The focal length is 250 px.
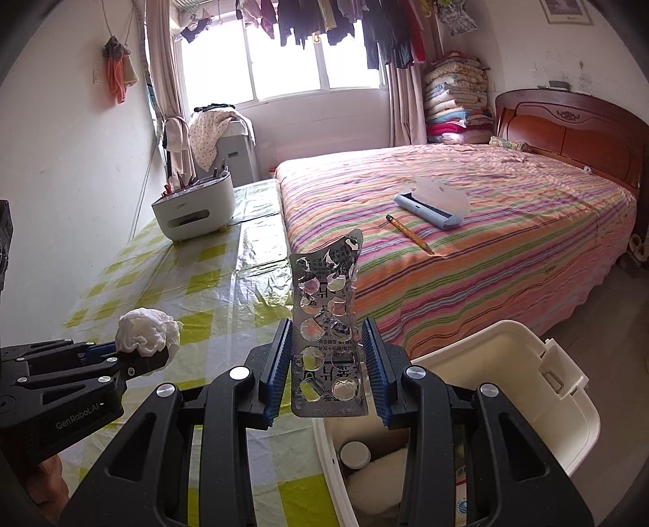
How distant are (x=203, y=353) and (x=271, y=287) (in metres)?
0.126

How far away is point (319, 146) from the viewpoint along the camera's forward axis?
2495 mm

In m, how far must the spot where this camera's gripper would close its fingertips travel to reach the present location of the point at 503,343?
0.191

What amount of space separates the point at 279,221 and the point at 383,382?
498 millimetres

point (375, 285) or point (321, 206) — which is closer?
point (375, 285)

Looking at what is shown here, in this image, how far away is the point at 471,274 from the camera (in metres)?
0.324

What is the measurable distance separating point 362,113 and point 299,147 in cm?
80.8

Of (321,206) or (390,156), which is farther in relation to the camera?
(390,156)

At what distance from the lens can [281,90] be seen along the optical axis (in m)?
2.158

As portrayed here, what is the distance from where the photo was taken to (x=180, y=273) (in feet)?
1.306

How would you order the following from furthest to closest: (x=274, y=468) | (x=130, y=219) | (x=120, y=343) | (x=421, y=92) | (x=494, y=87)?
(x=421, y=92) → (x=494, y=87) → (x=130, y=219) → (x=274, y=468) → (x=120, y=343)

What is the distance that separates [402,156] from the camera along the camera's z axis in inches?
41.80

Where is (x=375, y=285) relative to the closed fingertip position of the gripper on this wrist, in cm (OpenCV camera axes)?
(6.0, -1.3, 17.9)

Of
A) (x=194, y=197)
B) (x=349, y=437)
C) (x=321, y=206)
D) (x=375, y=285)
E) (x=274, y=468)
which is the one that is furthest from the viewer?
(x=321, y=206)

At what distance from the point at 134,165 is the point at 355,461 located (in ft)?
5.028

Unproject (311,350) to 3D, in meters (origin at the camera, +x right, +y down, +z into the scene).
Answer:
(-0.007, 0.040, 0.114)

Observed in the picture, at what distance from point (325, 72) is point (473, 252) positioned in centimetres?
277.7

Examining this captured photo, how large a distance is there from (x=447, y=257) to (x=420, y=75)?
289.1cm

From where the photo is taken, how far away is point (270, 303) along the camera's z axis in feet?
0.963

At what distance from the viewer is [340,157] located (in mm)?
1207

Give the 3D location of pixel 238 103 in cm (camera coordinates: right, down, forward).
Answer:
(-91.3, -169.7, 208.9)

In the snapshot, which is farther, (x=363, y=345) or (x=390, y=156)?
(x=390, y=156)

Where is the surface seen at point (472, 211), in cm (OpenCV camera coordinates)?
(28.6, -10.6, 42.2)

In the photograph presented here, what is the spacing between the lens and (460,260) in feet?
1.053

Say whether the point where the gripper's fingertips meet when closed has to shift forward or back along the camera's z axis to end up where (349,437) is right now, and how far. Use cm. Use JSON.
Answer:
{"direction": "forward", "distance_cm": 7.8}

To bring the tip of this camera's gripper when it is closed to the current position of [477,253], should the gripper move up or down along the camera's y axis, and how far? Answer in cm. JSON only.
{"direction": "up", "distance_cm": 5.5}

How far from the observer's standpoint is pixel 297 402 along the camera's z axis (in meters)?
0.102
